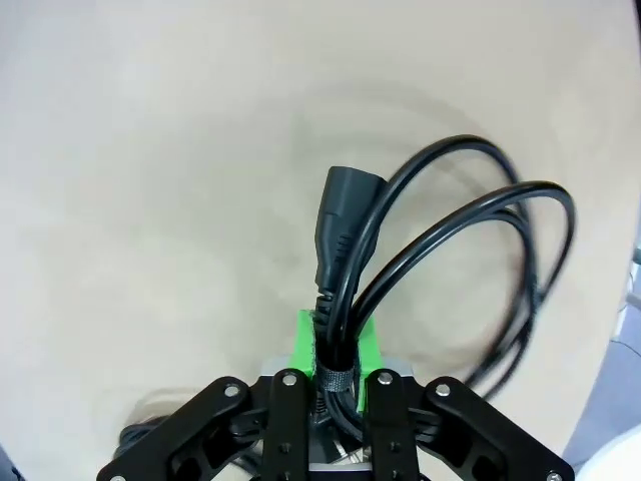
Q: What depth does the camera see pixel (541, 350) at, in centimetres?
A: roughly 22.0 cm
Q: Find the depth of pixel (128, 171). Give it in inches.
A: roughly 6.6 in
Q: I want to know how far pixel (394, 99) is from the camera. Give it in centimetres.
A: roughly 16.5 cm
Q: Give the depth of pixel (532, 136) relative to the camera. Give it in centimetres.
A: roughly 17.3 cm
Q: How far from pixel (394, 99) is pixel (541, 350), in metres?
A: roughly 0.198 m
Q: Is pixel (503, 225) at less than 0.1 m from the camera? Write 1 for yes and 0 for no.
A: 0
